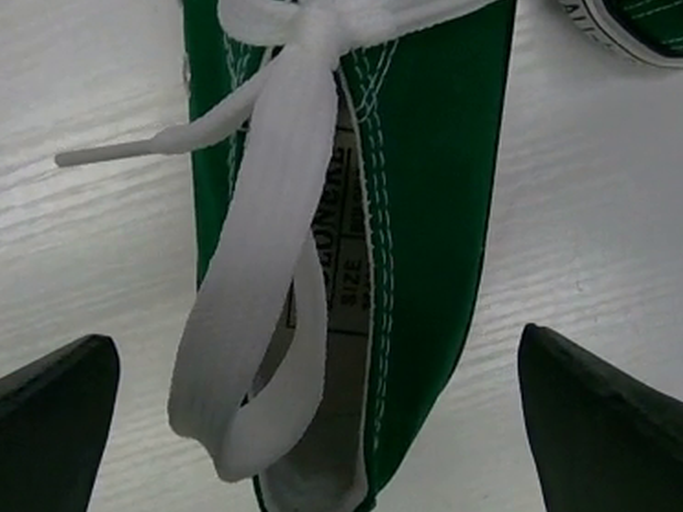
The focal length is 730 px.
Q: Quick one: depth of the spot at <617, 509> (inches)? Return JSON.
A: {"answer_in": 3.8}
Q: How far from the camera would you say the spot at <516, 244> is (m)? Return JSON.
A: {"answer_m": 0.197}
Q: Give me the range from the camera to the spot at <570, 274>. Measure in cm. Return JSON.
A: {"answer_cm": 19.9}
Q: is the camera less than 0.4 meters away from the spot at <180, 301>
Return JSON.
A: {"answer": true}
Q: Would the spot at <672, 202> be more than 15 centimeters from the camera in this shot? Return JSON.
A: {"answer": true}
